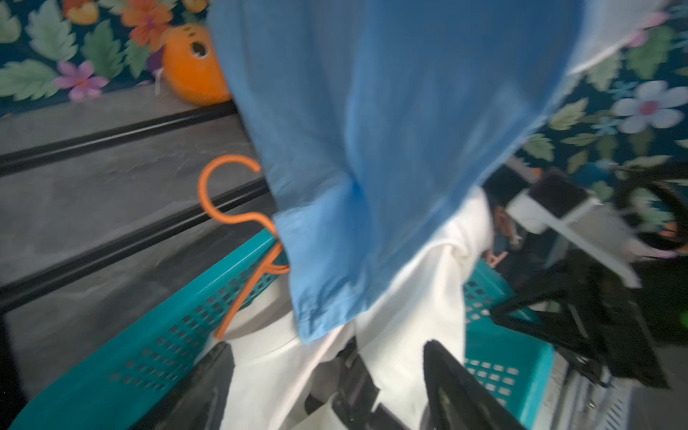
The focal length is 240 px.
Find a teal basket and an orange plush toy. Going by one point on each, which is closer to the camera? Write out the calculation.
Teal basket: at (108, 391), depth ≈ 16.4 cm
Orange plush toy: at (192, 73), depth ≈ 35.0 cm
Depths: 16.4 < 35.0
Closer: teal basket
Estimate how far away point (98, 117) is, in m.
0.36
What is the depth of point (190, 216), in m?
0.30
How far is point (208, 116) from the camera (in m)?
0.40
